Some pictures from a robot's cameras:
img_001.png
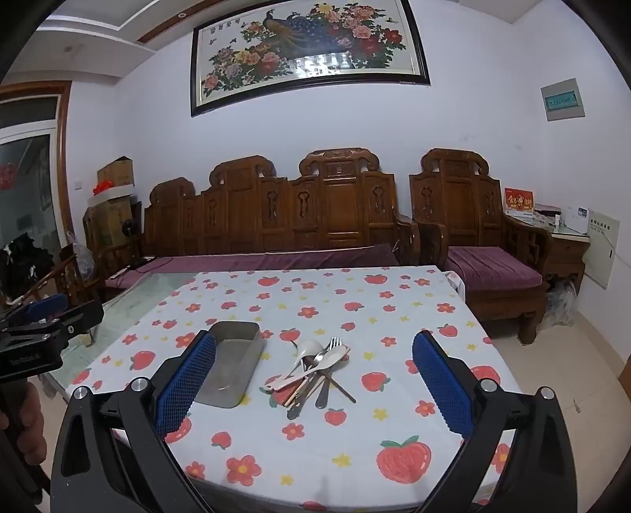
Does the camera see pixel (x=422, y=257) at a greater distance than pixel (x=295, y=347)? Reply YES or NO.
YES.
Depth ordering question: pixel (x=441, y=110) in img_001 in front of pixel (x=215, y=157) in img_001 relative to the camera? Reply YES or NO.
YES.
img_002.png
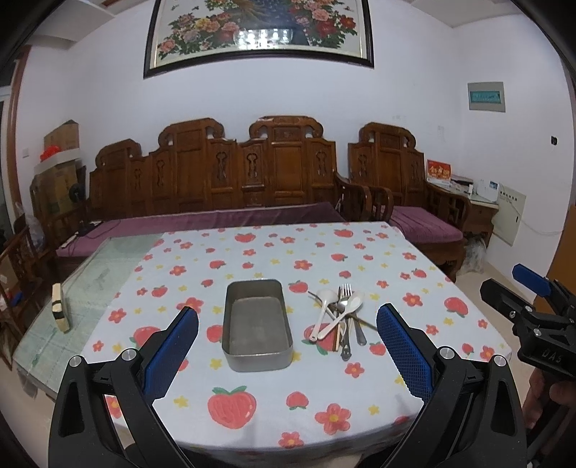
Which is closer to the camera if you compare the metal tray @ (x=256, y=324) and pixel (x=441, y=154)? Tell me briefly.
The metal tray @ (x=256, y=324) is the nearer one.
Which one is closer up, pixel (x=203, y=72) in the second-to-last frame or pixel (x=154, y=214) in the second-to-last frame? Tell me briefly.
Pixel (x=203, y=72) in the second-to-last frame is nearer the lens.
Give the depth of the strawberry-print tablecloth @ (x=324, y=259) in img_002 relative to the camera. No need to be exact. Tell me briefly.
It's roughly 69 cm from the lens.
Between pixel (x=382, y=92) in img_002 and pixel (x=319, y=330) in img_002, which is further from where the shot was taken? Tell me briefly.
Pixel (x=382, y=92) in img_002 is more distant.
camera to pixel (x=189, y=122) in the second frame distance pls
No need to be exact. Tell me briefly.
Approximately 131 cm.
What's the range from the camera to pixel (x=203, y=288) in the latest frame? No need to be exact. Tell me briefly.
About 55 cm.
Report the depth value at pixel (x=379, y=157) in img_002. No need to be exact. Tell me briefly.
Somewhere near 150 cm.
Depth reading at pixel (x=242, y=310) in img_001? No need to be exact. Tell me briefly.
Somewhere near 69 cm.
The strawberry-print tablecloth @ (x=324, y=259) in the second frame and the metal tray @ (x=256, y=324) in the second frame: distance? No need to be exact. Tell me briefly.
Straight line: 33 cm.
